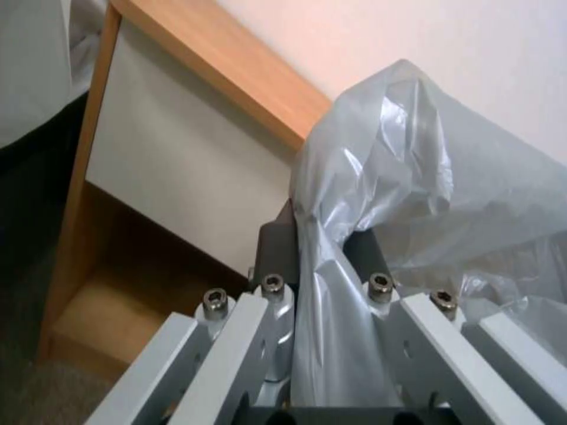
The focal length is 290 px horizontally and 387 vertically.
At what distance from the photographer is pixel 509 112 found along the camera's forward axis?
2.054 ft

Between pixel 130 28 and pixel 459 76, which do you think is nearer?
pixel 130 28

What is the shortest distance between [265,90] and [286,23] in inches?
11.71

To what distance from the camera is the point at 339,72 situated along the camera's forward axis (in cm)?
59.4

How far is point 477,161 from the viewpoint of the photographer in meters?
0.126

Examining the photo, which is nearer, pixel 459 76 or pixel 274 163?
pixel 274 163

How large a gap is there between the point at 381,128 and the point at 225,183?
0.744ft

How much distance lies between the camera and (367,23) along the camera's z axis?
563 millimetres

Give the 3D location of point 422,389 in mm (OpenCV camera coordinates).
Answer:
(37, 36, 77)

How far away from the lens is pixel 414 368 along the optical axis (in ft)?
0.260

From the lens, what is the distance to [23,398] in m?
0.400

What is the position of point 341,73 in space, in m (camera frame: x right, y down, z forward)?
(0.117, -0.213, 0.595)

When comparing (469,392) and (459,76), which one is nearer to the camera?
(469,392)

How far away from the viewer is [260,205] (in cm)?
32.8

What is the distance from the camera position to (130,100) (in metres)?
0.284

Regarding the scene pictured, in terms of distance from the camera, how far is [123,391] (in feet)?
0.219

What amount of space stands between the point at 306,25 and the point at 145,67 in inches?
14.92

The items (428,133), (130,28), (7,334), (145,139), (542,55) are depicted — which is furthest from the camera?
(542,55)

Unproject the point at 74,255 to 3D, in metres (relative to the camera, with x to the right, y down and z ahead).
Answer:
(-0.278, 0.044, 0.378)

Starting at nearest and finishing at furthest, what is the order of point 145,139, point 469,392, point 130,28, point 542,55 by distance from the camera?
point 469,392
point 130,28
point 145,139
point 542,55

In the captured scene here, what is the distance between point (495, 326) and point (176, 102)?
28.3 centimetres

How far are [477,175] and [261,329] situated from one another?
10.9 centimetres

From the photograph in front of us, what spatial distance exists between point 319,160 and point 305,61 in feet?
1.704
